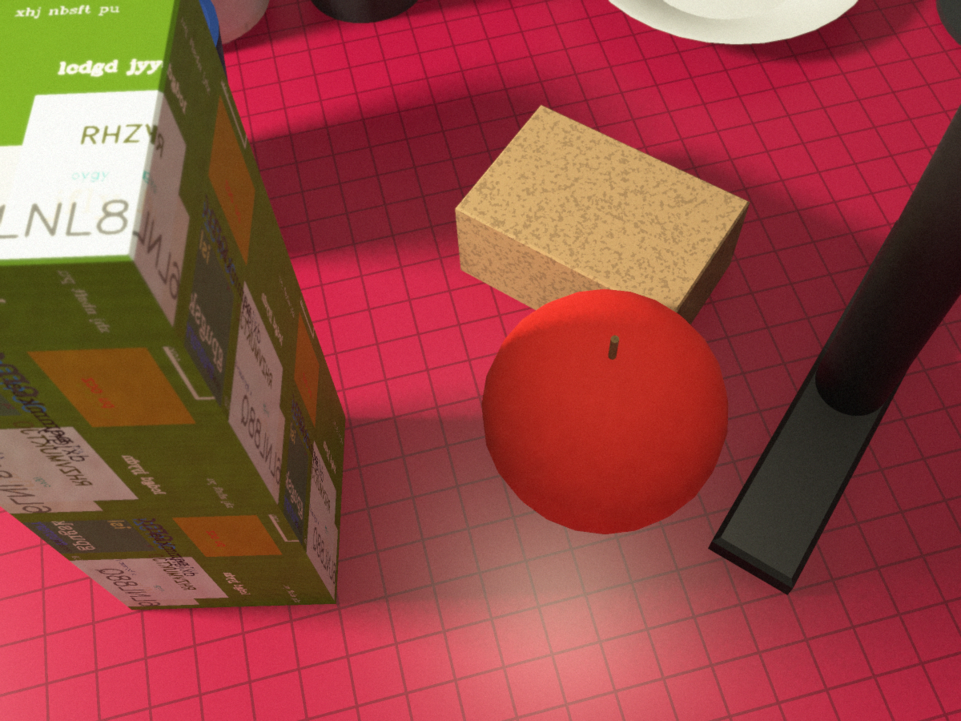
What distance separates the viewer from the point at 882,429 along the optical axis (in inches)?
14.58

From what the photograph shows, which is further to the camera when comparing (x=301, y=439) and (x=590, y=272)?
(x=590, y=272)

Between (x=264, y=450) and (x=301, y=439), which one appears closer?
(x=264, y=450)

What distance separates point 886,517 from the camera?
0.354 m

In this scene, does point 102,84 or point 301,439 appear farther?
point 301,439

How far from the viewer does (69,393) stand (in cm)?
20.5

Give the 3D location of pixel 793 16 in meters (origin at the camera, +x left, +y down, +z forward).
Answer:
(-0.143, -0.157, 0.458)

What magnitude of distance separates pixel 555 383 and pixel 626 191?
10.5 cm

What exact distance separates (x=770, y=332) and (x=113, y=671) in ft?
0.883

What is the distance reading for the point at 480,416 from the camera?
379 millimetres

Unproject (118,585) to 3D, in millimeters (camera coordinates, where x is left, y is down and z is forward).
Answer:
(116, 72, 321)

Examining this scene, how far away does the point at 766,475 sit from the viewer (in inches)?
13.80

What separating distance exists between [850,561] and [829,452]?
38mm

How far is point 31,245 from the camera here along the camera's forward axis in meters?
0.166

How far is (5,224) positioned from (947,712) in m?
0.308

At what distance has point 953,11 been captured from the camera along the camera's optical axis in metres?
0.467

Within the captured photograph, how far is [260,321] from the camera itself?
0.822 ft

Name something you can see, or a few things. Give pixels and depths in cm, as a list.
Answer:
- box [594, 221]: 36.9 cm
